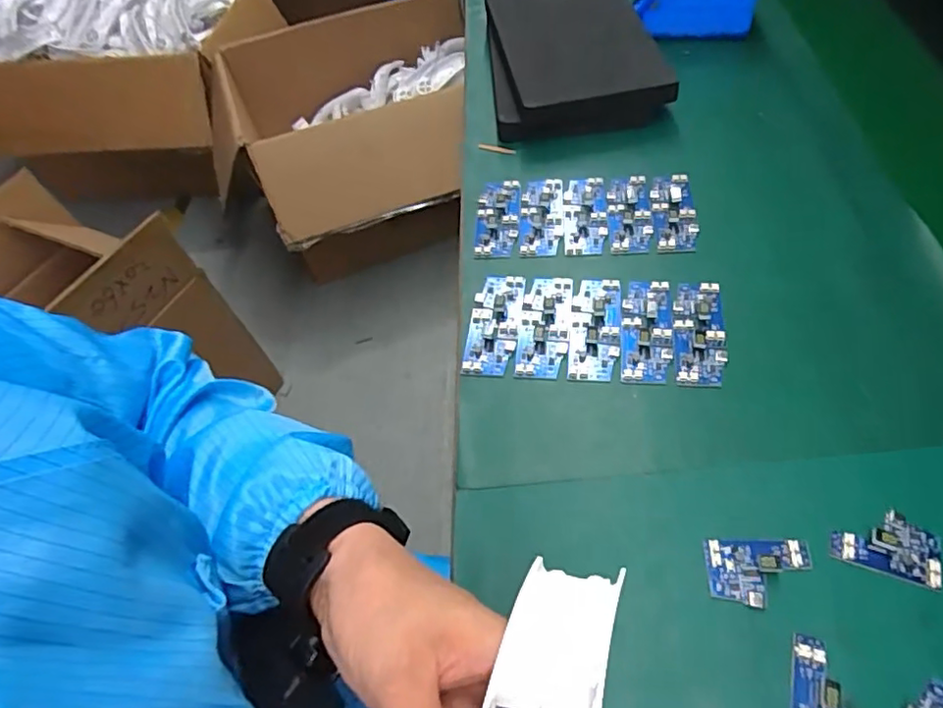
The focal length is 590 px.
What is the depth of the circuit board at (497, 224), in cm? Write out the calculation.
Opposite edges: (500, 181), (494, 258)
Physical size ~ 6.8 cm
Size in the image = sqrt((500 - 494)**2 + (258 - 181)**2) = 77 px
Depth = focal length * physical size / size in the image = 590 * 6.8 / 77 = 52.1 cm
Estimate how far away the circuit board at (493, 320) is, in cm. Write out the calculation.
Opposite edges: (502, 276), (484, 376)
Physical size ~ 7.8 cm
Size in the image = sqrt((502 - 484)**2 + (376 - 276)**2) = 102 px
Depth = focal length * physical size / size in the image = 590 * 7.8 / 102 = 45.1 cm
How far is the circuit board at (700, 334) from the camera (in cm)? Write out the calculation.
Opposite edges: (701, 282), (701, 386)
Physical size ~ 7.7 cm
Size in the image = 386 - 282 = 104 px
Depth = focal length * physical size / size in the image = 590 * 7.7 / 104 = 43.7 cm
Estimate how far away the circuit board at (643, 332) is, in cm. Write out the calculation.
Opposite edges: (646, 282), (646, 384)
Physical size ~ 7.6 cm
Size in the image = 384 - 282 = 102 px
Depth = focal length * physical size / size in the image = 590 * 7.6 / 102 = 44.0 cm
